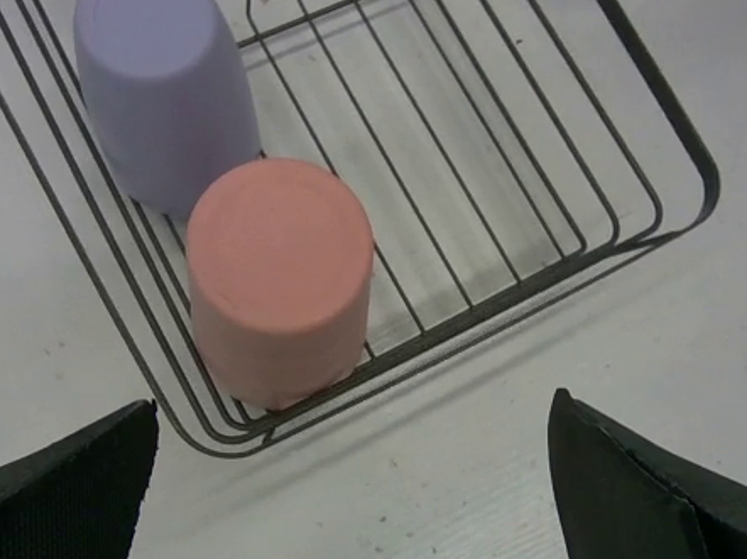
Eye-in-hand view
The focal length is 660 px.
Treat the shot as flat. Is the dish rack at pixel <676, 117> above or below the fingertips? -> Above.
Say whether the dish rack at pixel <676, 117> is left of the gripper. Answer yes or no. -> No.
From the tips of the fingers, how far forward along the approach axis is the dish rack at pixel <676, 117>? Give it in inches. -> 7.2
